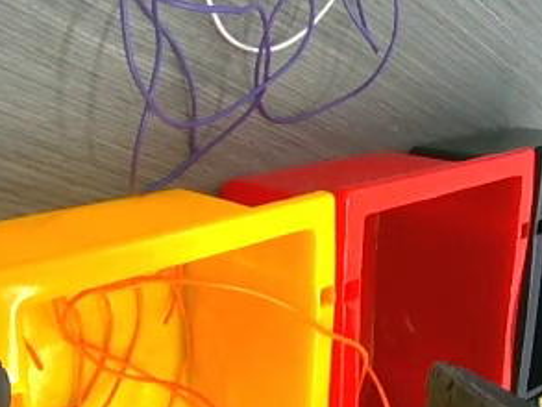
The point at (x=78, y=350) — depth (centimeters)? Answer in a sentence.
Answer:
The distance between the lens and the point at (x=78, y=350) is 26.7 cm.
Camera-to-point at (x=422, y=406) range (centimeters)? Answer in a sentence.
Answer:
The estimated depth of the point at (x=422, y=406) from the camera is 36.9 cm.
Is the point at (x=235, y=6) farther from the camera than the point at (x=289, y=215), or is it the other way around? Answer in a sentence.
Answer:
Checking the point at (x=235, y=6) against the point at (x=289, y=215), the farther from the camera turns out to be the point at (x=235, y=6).
